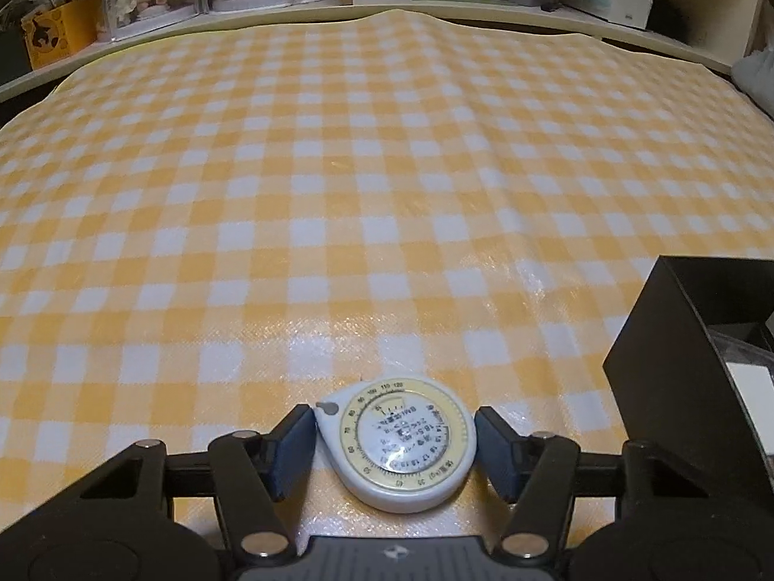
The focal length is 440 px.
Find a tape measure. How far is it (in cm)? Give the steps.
Location: (400, 437)
Opposite edges: (335, 469), (469, 414)
Size in pixels = sqrt((469 - 335)^2 + (469 - 414)^2) = 145 px
Real size ≈ 5.2 cm
Depth = focal length * real size / size in pixels = 440 * 5.2 / 145 = 15.8 cm
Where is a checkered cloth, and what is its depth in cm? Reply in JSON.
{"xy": [223, 229], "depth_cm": 22.8}
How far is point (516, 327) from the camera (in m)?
0.205
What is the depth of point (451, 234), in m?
0.239
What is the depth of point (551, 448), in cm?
9.8
